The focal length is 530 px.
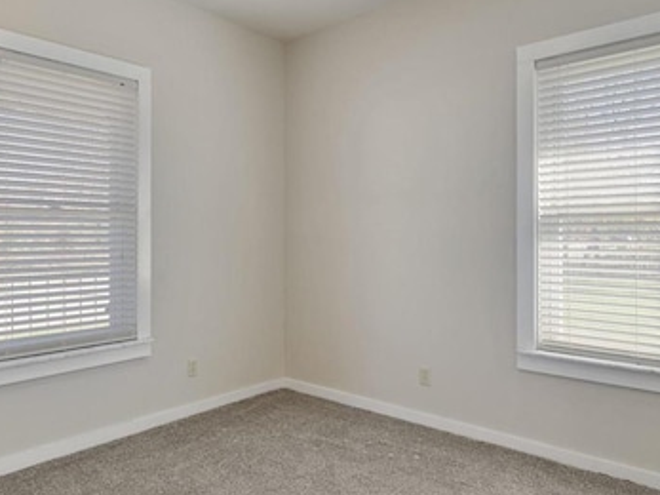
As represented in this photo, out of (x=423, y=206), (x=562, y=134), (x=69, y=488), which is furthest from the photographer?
(x=423, y=206)

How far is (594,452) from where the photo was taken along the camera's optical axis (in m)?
2.81

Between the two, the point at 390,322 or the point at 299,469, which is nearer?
the point at 299,469

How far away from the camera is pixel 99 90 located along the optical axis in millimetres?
2905

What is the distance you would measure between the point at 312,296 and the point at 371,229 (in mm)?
728

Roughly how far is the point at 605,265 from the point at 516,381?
0.79 metres

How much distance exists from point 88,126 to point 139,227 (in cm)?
64

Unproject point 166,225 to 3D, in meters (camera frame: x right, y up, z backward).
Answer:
(-1.05, 0.14, -3.31)

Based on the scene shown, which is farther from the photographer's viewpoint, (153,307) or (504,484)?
(153,307)

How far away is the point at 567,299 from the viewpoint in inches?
114

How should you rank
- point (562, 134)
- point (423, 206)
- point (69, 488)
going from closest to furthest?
point (69, 488) → point (562, 134) → point (423, 206)

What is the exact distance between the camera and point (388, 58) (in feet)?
11.7

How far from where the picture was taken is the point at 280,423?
3.36m

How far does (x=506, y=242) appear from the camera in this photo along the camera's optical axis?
3.07 metres

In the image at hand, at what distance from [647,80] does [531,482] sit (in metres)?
1.96

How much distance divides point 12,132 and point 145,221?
879 millimetres

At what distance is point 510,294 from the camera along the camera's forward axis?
3067mm

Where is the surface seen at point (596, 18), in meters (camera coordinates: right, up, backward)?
(1.30, 1.13, -2.78)

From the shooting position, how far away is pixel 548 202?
9.61 ft

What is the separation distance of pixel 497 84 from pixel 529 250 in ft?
3.10

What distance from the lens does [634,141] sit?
2.67 meters

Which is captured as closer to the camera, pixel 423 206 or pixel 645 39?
pixel 645 39

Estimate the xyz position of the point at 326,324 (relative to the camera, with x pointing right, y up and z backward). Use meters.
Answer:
(-0.04, -0.57, -3.94)
